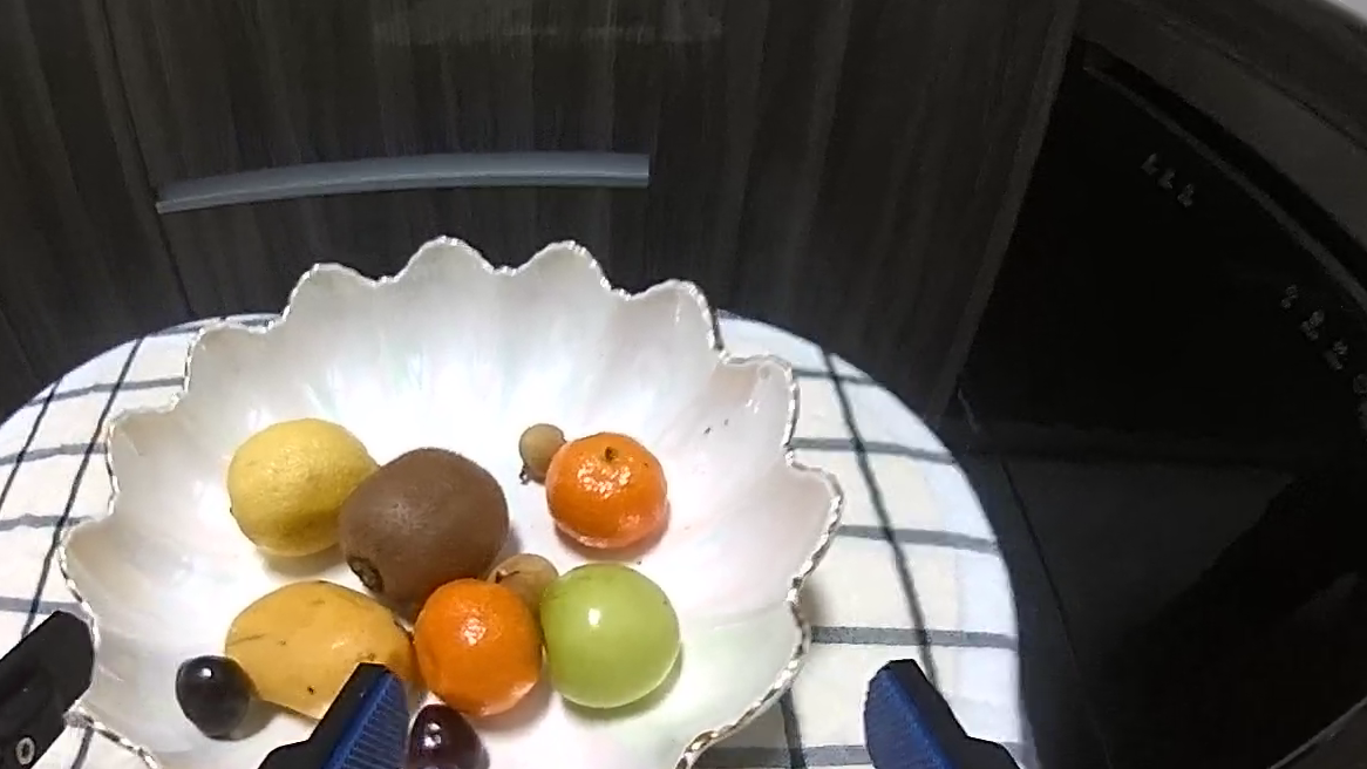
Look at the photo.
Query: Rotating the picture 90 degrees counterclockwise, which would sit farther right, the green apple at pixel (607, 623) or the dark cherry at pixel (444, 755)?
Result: the dark cherry
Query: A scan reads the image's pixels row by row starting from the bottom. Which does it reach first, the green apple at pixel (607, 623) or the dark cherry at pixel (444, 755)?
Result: the dark cherry
